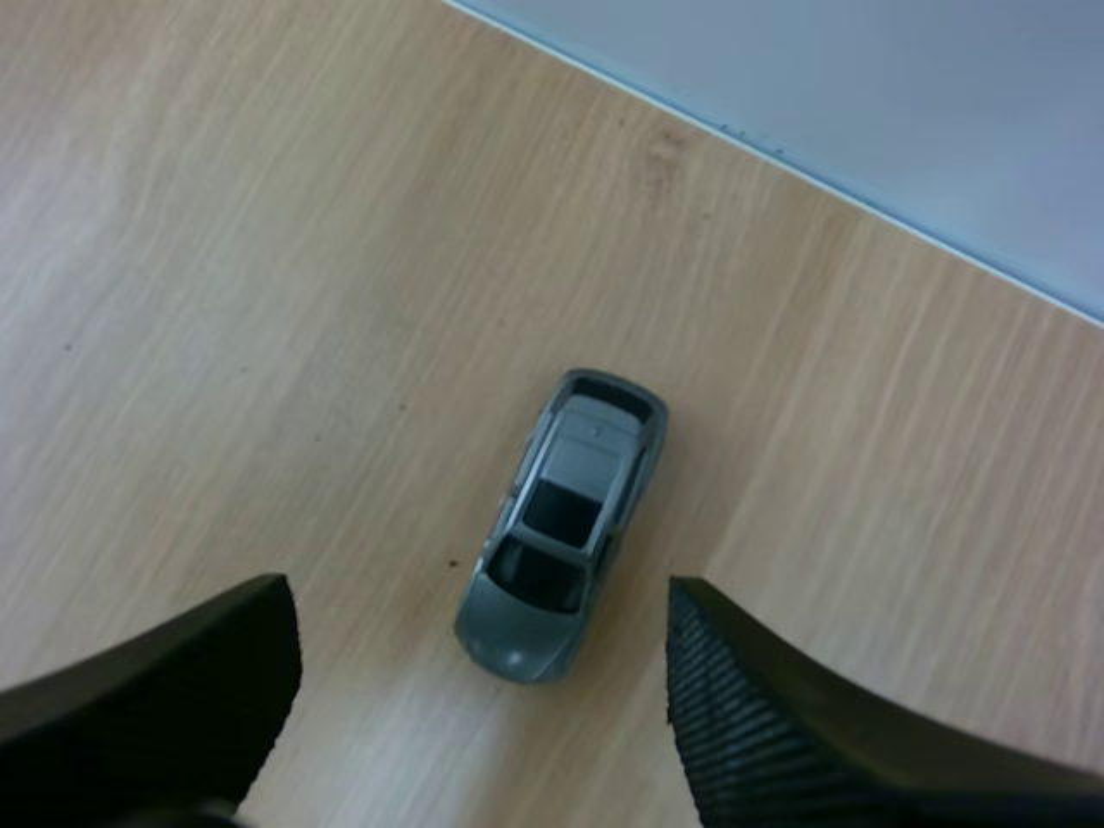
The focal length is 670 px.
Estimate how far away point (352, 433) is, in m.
0.15
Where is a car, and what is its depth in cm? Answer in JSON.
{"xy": [561, 526], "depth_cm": 13.1}
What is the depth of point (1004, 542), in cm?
15.0
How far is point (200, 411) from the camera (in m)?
0.16
